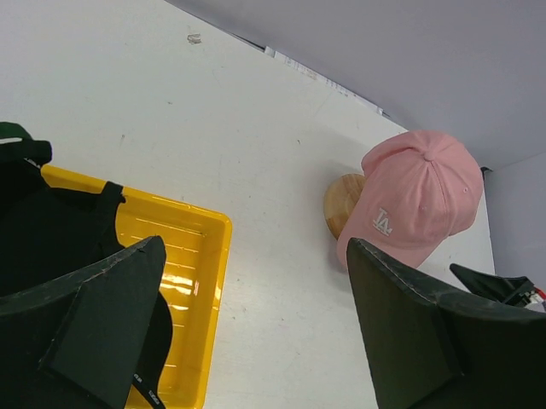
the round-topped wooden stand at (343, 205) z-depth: 24.3 inches
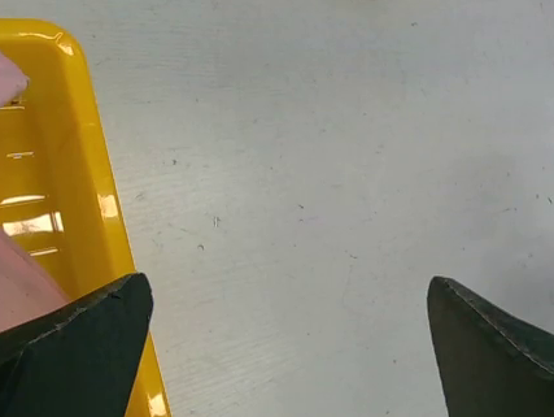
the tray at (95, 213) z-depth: 9.7 inches
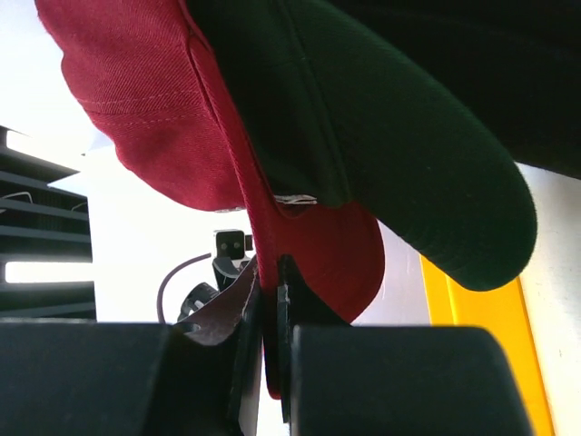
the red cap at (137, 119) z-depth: 5.5 inches
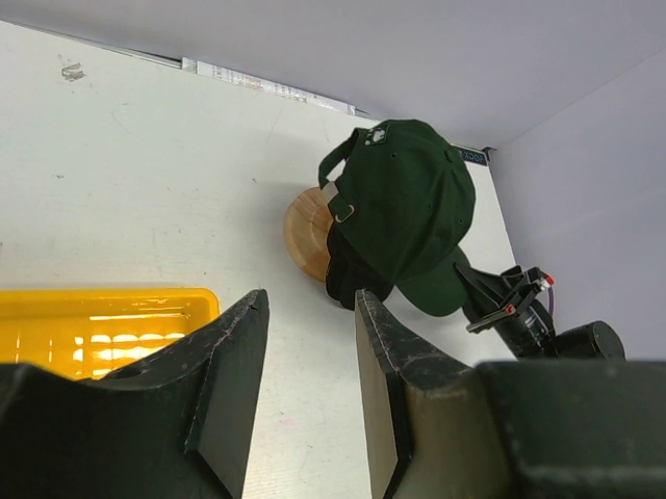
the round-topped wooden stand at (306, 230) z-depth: 23.6 inches
